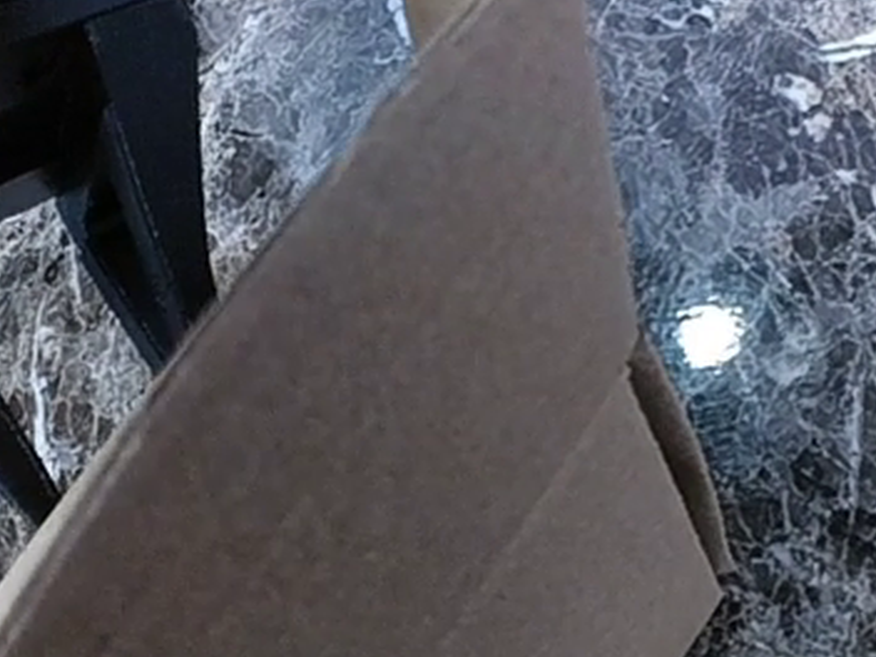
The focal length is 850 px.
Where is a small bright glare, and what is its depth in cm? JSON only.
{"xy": [705, 327], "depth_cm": 21.6}
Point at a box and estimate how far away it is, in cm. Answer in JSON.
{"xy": [396, 526], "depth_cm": 7.6}
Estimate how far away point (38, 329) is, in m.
0.270
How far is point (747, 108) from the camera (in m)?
0.244
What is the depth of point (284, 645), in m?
0.069
